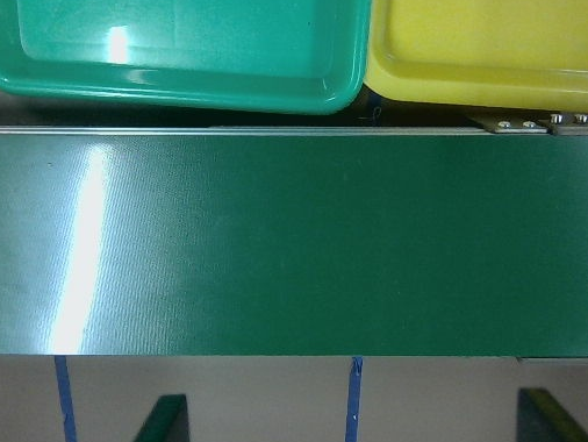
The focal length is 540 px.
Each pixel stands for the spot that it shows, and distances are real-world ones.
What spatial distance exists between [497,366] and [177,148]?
31.7 cm

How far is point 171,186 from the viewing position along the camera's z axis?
328mm

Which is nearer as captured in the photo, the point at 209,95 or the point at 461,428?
the point at 209,95

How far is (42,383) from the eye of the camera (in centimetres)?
46.3

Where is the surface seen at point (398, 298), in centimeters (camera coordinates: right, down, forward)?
(6.8, 5.0, 34.8)

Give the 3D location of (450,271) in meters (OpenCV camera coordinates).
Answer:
(0.100, 0.032, 0.340)

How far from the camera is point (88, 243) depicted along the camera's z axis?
0.342 metres

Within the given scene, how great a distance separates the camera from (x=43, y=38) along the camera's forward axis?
0.363 meters

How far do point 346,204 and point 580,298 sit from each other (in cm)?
16.5

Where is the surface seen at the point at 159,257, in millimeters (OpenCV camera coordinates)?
(-85, 23, 344)

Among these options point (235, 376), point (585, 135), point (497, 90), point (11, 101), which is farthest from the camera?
point (235, 376)

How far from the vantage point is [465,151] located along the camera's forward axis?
0.314 metres

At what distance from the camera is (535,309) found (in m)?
0.347

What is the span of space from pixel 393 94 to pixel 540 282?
0.502 ft

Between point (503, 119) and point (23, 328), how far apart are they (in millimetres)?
343

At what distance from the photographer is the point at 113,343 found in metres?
0.365

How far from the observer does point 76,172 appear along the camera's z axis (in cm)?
32.7

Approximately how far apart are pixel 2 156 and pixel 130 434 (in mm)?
275

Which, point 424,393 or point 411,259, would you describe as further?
point 424,393

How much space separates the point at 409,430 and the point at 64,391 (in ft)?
0.975

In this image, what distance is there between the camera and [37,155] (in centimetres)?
32.3

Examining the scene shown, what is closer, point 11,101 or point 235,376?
point 11,101

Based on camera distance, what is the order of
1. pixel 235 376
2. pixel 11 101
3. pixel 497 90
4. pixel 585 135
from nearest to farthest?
1. pixel 585 135
2. pixel 497 90
3. pixel 11 101
4. pixel 235 376
